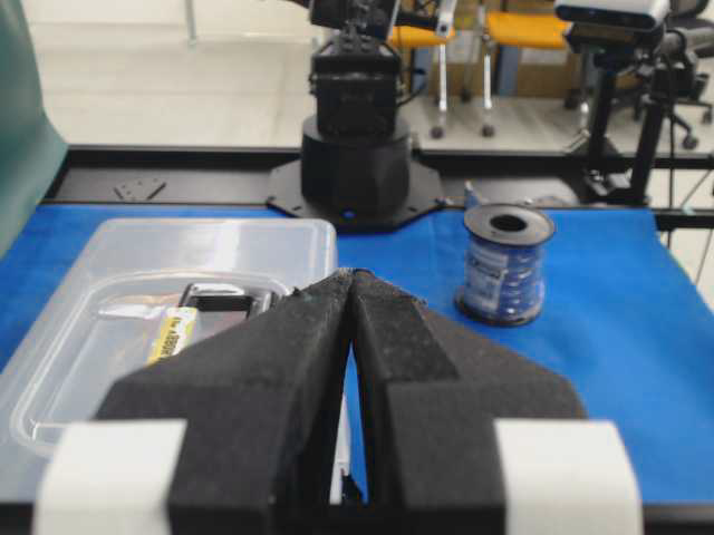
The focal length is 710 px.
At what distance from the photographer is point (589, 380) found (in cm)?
11.0

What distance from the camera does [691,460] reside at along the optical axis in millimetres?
87

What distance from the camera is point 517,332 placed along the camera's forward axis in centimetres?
14.5

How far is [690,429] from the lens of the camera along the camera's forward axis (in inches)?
3.44

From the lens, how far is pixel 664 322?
56.2 centimetres

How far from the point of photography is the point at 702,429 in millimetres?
87

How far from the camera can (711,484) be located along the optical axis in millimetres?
87

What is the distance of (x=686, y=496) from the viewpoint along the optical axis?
0.086 metres
